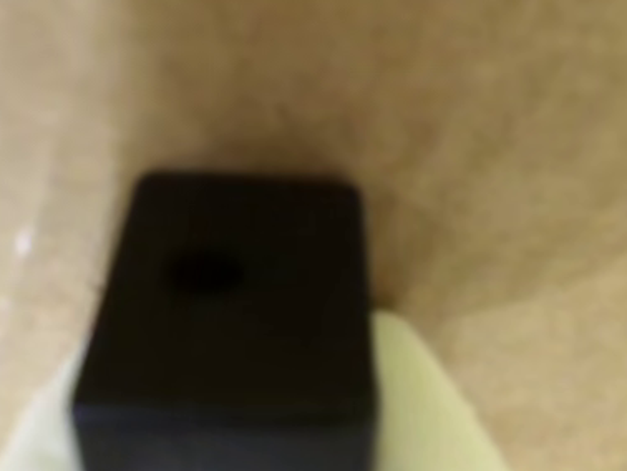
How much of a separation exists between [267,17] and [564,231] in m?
0.028

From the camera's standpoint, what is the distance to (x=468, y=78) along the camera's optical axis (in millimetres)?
86

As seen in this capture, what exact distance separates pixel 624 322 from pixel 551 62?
0.026m

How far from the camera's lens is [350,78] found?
0.281 ft

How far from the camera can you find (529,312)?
0.336ft

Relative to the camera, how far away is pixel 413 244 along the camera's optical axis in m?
0.096

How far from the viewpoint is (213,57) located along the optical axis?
0.084m

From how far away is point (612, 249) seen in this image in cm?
9.8

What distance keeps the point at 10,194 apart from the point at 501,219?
0.032 m

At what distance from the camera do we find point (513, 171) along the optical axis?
92mm

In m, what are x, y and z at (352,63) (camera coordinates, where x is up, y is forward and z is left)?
(0.010, 0.085, -0.002)

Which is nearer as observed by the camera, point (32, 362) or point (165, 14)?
point (165, 14)

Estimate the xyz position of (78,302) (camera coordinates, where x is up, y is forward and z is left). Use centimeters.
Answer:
(-0.5, 9.9, 1.6)

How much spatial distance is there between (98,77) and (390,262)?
0.025 m

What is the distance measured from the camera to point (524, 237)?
97 millimetres

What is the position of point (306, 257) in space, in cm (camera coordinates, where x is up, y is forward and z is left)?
(-0.1, 8.2, 0.0)

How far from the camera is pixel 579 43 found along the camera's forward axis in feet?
0.279

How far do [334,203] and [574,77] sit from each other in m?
0.017
